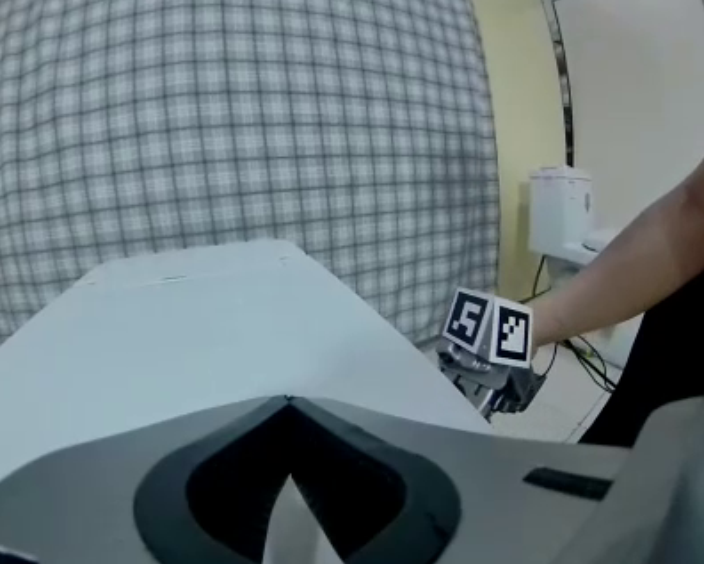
Query: Give me the range from the camera to the surface at (360,162). Round it. Spell it out.
Result: sixty-eight centimetres
Query: I want the one farther from the camera, the surface at (472,191) or the surface at (342,128).
Result: the surface at (472,191)
Query: Camera distance of the surface at (493,306)? Round it. Spell it out.
Result: twenty-seven centimetres
Query: How far does the surface at (472,191) sit from the surface at (342,128)? Round it. Spell it out.
Result: fifty-two centimetres
Query: Now find how far the surface at (479,356) is from the surface at (360,162). Round it. Spell it out.
Result: fifty-seven centimetres
